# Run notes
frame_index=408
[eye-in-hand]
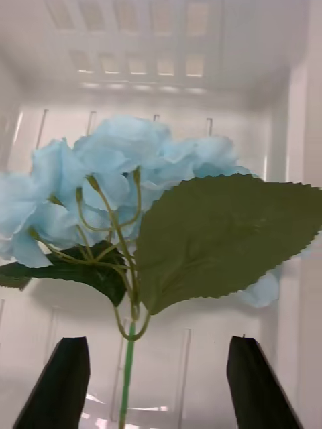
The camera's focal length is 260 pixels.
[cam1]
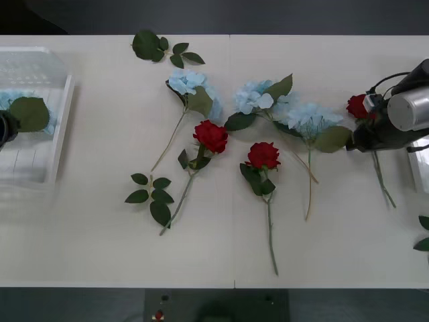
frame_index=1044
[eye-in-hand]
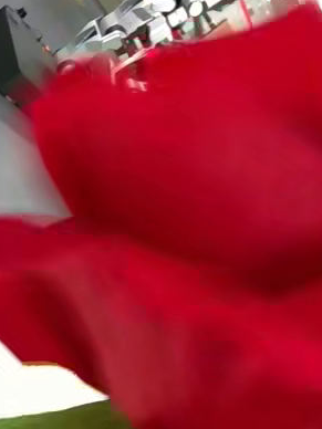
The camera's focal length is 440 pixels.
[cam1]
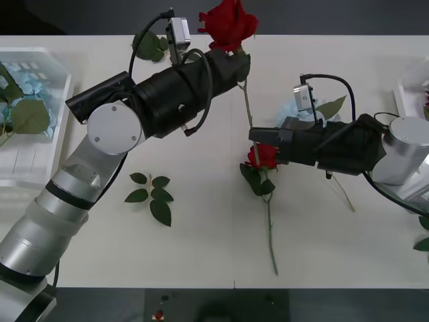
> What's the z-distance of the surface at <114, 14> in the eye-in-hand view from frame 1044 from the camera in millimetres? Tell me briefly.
Close to 2624 mm.
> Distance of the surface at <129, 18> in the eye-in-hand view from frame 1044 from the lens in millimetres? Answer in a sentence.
It's 2575 mm away.
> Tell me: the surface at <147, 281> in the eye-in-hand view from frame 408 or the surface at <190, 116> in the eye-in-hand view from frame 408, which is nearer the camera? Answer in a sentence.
It's the surface at <147, 281> in the eye-in-hand view from frame 408.
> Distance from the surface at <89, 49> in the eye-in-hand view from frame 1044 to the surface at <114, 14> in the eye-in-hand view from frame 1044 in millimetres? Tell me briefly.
Close to 241 mm.
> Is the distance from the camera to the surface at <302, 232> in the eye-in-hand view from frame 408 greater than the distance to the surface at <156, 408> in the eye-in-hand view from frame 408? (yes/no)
no
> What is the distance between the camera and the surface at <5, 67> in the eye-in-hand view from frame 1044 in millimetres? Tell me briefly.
Maybe 2521 mm.
